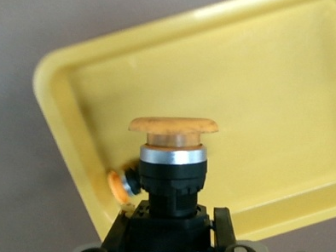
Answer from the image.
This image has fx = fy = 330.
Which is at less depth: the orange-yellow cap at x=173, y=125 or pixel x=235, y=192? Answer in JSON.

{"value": "orange-yellow cap at x=173, y=125"}

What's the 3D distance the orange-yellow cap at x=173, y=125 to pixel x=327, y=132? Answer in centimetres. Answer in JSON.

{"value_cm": 28.0}

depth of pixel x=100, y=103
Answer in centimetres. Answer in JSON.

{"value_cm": 34.6}

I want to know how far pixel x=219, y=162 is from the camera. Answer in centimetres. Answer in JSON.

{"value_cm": 37.2}

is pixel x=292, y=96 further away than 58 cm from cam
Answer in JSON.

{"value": false}

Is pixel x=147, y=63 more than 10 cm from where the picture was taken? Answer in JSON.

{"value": true}

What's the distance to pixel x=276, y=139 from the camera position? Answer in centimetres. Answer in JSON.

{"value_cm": 36.3}

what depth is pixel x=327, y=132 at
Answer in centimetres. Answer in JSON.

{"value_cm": 36.1}

